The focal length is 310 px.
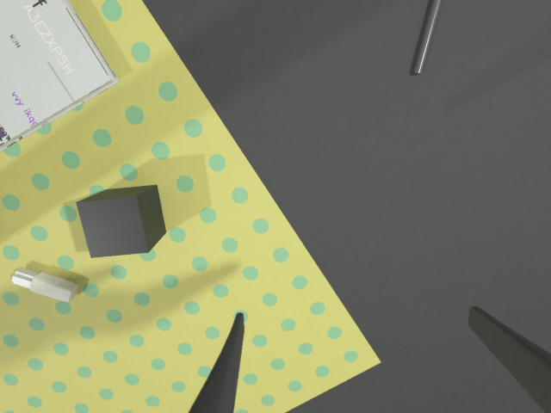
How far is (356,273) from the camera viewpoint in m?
0.27

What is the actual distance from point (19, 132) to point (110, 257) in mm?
111

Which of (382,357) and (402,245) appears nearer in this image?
(402,245)

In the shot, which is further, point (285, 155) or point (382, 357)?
point (382, 357)

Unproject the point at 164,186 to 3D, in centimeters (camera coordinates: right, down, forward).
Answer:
(-8.6, -1.6, 24.4)

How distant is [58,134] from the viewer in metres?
0.23

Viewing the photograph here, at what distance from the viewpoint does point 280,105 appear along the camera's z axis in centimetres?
23.1

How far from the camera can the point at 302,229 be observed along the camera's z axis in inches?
10.12

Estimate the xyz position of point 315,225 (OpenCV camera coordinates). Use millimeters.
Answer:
(33, 16, 256)

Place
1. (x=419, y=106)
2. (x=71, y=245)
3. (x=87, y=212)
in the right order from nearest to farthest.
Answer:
(x=87, y=212) < (x=419, y=106) < (x=71, y=245)

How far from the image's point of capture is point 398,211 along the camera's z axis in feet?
0.84

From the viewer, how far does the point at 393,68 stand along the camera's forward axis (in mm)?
226

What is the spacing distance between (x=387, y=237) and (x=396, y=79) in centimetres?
12.2

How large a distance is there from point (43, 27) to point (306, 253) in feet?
0.80

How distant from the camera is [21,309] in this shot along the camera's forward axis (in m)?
0.27

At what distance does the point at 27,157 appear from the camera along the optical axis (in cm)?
23.6

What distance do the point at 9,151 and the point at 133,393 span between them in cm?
23.6

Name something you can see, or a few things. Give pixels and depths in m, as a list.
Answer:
- cube (122, 220): 0.209 m
- plug (46, 284): 0.251 m
